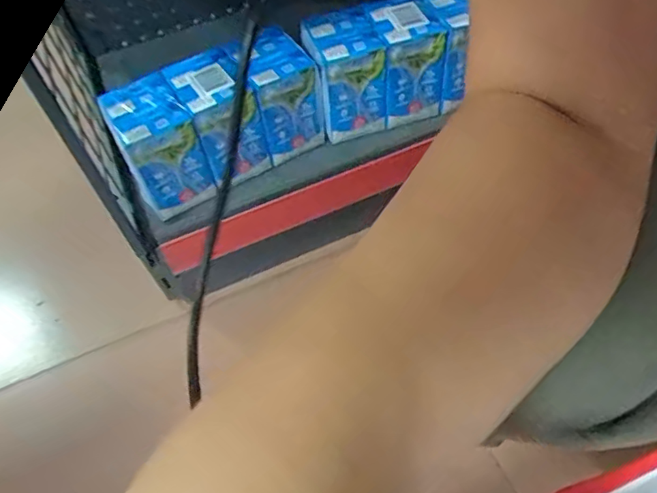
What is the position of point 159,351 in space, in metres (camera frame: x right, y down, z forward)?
(-0.217, 0.134, 0.689)

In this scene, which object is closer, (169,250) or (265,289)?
(169,250)

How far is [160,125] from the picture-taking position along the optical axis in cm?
48.6

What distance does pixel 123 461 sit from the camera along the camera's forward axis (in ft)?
2.20

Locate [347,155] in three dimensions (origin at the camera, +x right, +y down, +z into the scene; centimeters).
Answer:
(2.2, -10.2, 60.5)

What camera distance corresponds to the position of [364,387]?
77.1cm

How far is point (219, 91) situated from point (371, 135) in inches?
7.24

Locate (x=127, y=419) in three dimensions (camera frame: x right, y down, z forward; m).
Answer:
(-0.258, 0.221, 0.687)

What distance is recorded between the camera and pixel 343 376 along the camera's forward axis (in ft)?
2.49

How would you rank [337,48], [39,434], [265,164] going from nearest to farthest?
[337,48] → [265,164] → [39,434]

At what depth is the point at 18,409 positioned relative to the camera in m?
0.63

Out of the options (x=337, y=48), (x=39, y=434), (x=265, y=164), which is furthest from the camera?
(x=39, y=434)

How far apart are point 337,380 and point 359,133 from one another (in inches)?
13.72

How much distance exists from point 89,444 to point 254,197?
0.38 meters

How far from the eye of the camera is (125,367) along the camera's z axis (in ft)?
2.21

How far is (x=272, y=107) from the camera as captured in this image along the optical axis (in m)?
0.53

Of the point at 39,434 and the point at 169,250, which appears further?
the point at 39,434

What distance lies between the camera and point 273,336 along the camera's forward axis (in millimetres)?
700

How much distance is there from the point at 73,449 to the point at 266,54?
52.3cm

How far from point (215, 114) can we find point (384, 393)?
0.47 meters

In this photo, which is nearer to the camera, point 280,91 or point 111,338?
point 280,91

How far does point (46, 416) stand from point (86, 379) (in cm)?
6.1

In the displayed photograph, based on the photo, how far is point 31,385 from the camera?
2.064 ft
